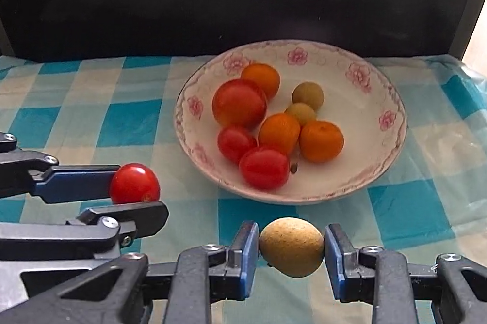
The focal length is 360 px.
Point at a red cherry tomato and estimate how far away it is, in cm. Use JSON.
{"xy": [134, 183], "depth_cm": 15.6}
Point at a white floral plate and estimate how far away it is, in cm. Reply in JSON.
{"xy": [363, 102], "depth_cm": 29.5}
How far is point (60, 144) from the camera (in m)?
0.267
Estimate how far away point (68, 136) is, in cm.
27.4
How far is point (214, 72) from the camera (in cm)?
29.7
